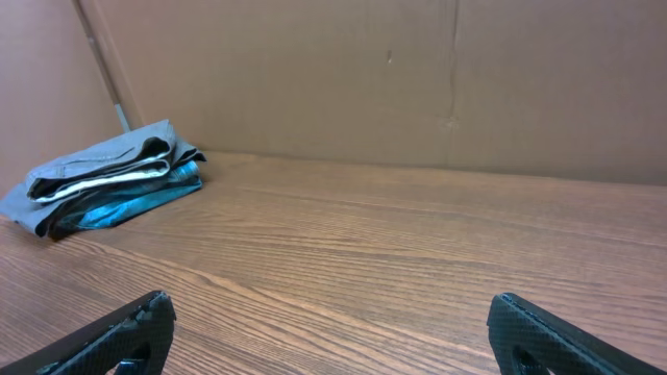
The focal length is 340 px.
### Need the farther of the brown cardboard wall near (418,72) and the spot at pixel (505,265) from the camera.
brown cardboard wall near (418,72)

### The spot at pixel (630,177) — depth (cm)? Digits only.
50.6

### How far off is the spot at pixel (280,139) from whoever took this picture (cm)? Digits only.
74.0

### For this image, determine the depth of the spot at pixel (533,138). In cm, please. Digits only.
53.3

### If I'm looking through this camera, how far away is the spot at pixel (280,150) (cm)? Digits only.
75.6

